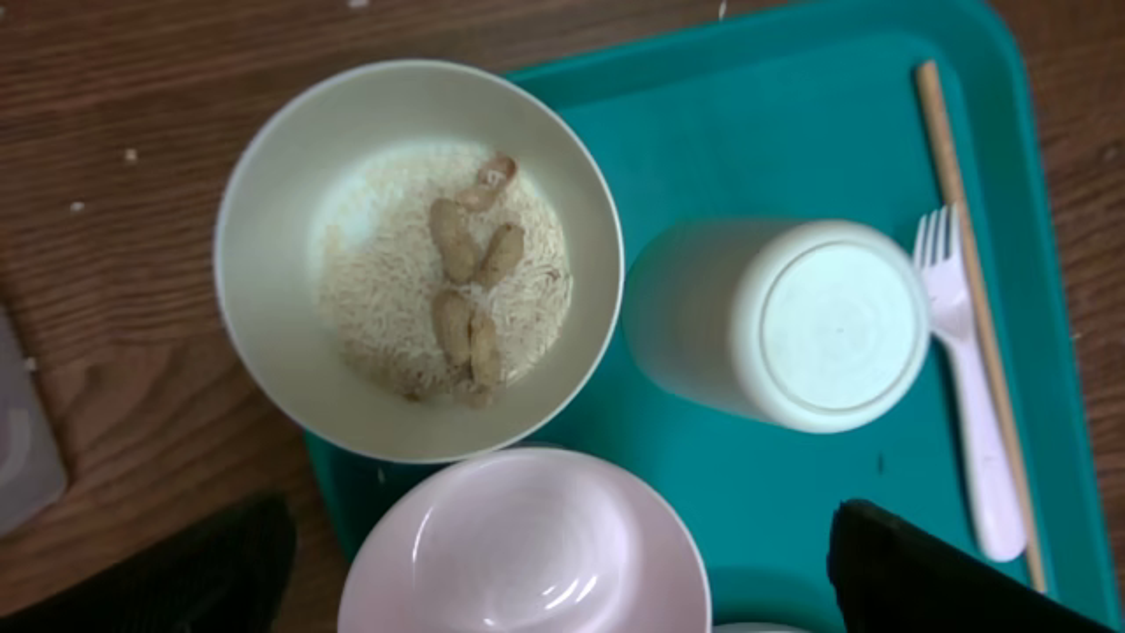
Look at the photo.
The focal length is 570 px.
range to the white bowl near (389,104) (cm): 18.1
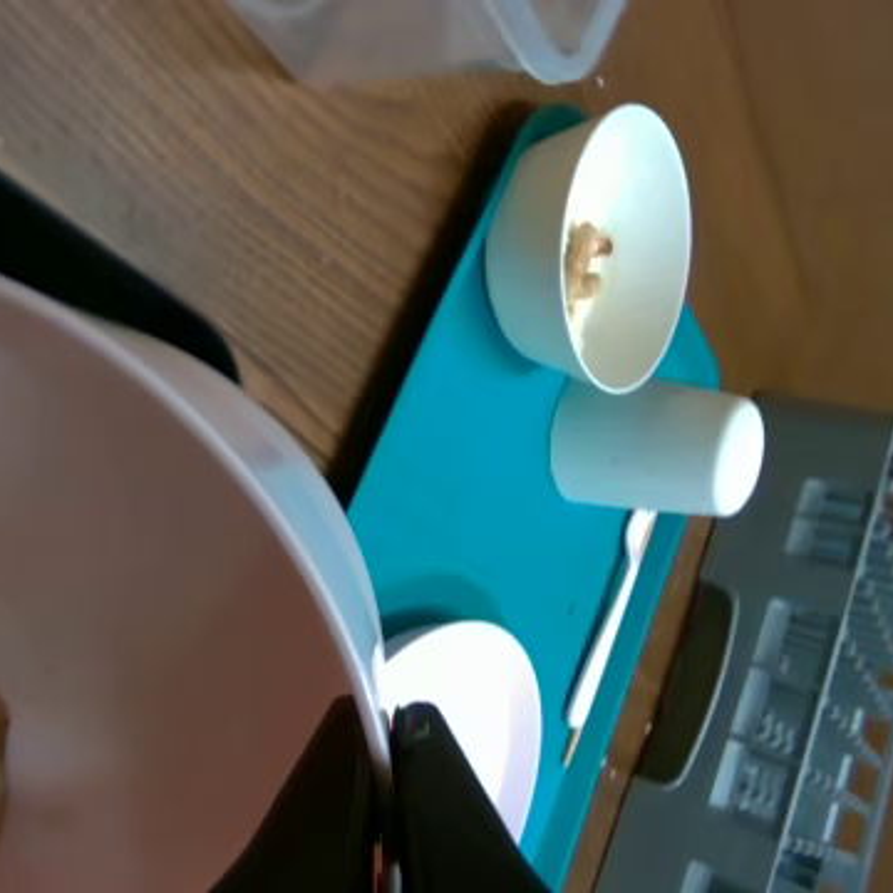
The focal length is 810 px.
range to the pale pink-tinted bowl near (169,631) (cm): 11.8
